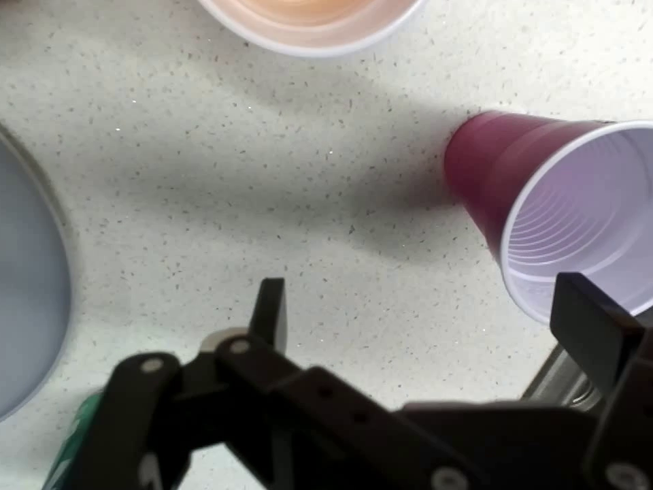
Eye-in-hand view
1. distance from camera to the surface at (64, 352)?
32.5 centimetres
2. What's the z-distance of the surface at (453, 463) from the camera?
7.3 centimetres
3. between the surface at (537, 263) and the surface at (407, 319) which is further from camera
the surface at (407, 319)
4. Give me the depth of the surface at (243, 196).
29.8 centimetres
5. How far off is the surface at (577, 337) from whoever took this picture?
14.6 centimetres
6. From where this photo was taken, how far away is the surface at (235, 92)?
27.3 centimetres
